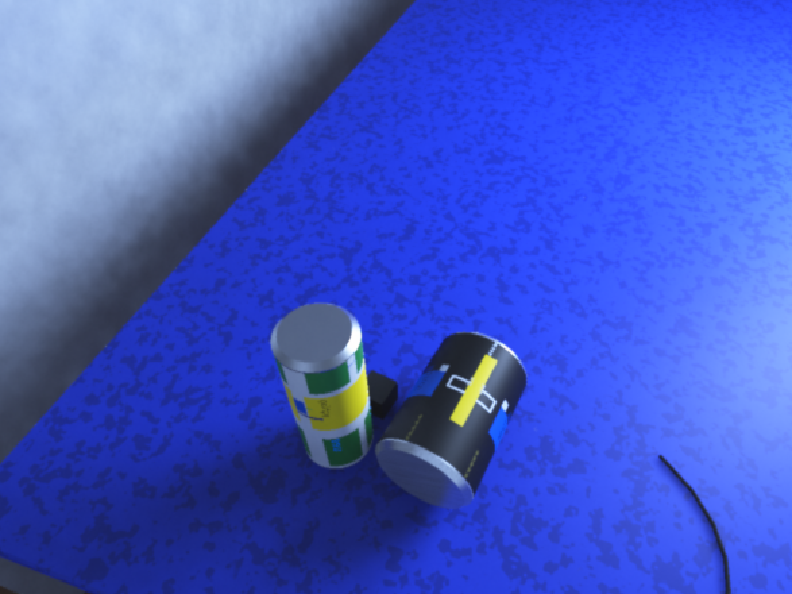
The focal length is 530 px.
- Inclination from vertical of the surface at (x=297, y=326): 90°
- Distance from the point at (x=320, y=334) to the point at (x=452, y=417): 10.3 centimeters
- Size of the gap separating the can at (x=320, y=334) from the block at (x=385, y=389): 0.5 centimeters
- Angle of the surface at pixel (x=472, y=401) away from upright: 69°
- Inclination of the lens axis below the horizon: 47°
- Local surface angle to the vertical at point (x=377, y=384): 90°
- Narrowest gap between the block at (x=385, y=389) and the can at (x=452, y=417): 2.1 centimeters
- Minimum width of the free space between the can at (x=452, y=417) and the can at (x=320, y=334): 1.5 centimeters
